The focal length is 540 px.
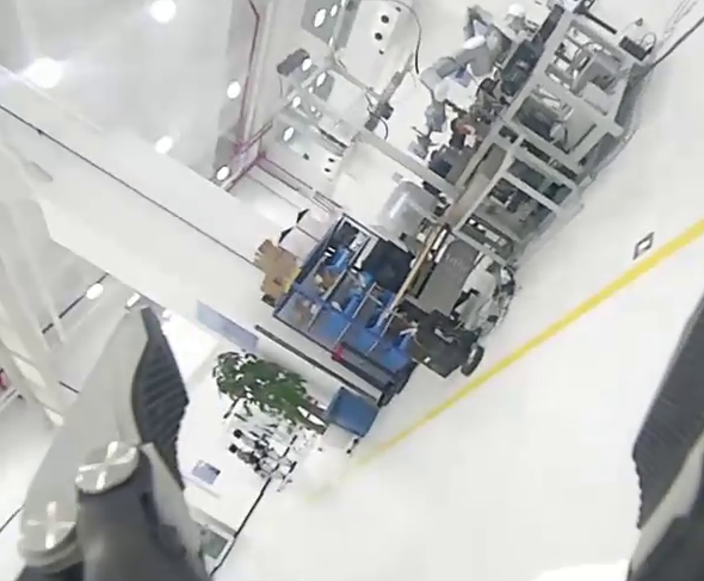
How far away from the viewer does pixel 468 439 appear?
3.121 m

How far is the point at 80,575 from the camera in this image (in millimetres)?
81

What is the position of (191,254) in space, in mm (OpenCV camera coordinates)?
(-1556, -369, 5544)

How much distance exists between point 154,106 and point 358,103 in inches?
124.99

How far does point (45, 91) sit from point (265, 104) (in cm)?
263.3

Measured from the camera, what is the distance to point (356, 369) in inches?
223.78

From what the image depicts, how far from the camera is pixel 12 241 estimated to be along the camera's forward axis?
640.0 cm

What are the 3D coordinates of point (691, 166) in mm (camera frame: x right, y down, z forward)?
(1639, -597, 2345)

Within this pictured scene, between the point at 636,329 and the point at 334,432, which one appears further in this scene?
the point at 334,432

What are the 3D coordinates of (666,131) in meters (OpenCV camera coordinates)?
(1.856, -0.933, 2.876)

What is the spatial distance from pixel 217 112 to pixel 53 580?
7.907 meters

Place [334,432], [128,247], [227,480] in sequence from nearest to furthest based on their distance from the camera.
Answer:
[128,247], [334,432], [227,480]

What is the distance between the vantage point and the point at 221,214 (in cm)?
575.3

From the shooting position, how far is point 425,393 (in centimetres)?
468.6

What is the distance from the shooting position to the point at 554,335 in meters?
2.825

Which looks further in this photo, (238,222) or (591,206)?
(238,222)

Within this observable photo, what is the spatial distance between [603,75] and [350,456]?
4.630m

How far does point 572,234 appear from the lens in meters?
3.494

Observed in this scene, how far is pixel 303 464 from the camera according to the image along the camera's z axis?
268.59 inches

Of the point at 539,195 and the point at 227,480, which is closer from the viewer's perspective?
the point at 539,195

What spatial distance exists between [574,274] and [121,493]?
10.721ft

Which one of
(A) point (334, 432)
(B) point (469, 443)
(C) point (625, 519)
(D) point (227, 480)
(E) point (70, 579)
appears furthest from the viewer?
(D) point (227, 480)

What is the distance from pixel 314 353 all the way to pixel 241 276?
3.612ft
